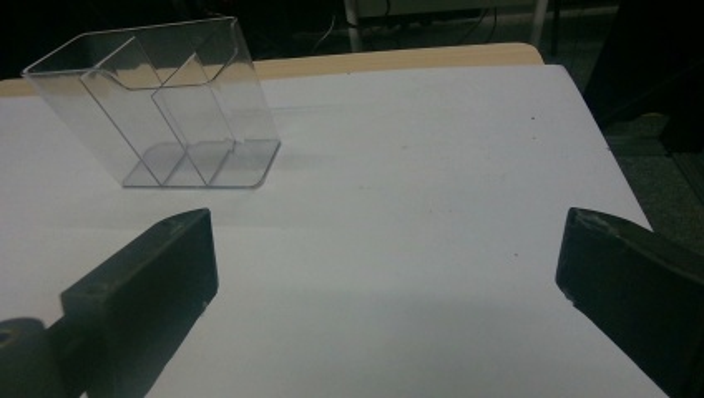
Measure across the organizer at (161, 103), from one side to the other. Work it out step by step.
Physical size ≈ 13.4 cm
Opposite edges: (68, 122), (264, 99)
Size in pixels = √((264 − 68)² + (122 − 99)²) = 197 px
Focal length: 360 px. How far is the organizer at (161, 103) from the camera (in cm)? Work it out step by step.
Depth = focal length × physical size ÷ size in pixels = 360 × 13.4 ÷ 197 = 24.5 cm
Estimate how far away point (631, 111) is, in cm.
107.7
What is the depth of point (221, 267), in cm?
22.2
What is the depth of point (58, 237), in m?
0.264
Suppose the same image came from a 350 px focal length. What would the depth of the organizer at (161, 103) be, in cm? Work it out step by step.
Depth = focal length × physical size ÷ size in pixels = 350 × 13.4 ÷ 197 = 23.8 cm
